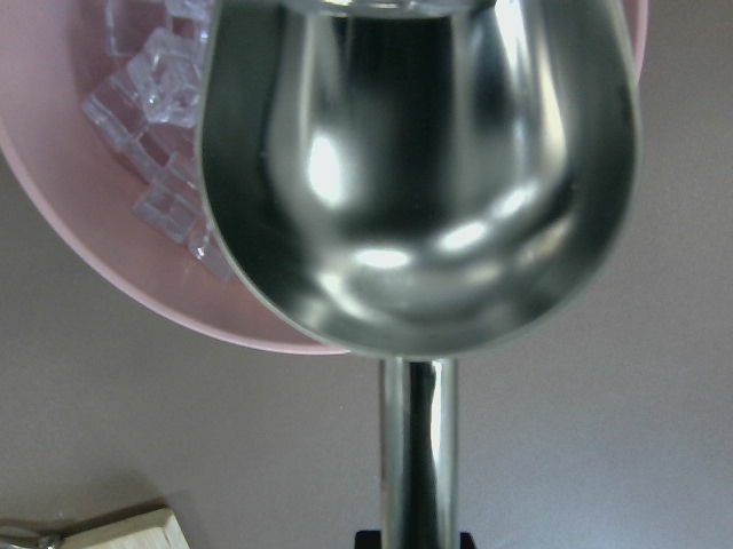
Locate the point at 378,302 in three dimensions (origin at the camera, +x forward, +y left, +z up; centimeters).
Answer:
(12.3, -0.2, -0.7)

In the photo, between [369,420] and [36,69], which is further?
[369,420]

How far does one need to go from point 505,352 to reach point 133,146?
20.6 centimetres

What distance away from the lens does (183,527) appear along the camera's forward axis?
0.964 feet

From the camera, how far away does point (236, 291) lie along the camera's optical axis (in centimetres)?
19.8

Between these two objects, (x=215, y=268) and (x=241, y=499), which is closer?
(x=215, y=268)

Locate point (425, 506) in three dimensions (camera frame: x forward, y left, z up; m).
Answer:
(0.106, -0.012, -0.047)

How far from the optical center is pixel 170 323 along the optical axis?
26.6 centimetres

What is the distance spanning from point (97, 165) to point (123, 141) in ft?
0.04

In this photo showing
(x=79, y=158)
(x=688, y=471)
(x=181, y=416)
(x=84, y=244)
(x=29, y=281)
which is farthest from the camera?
(x=688, y=471)

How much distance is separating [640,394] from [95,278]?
0.981 ft

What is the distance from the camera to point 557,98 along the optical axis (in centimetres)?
12.7

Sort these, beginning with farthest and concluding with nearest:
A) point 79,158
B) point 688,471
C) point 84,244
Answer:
point 688,471
point 79,158
point 84,244

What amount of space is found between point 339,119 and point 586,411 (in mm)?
246

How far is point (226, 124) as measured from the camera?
12.2cm

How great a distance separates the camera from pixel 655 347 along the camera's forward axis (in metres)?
0.29

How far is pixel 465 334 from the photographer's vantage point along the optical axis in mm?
117

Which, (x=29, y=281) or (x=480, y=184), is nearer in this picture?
(x=480, y=184)

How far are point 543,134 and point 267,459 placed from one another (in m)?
0.23

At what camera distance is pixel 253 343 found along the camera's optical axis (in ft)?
0.56

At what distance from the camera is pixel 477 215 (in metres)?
0.13

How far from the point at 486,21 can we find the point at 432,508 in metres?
0.11

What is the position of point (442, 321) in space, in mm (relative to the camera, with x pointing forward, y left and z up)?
(121, -17, -11)
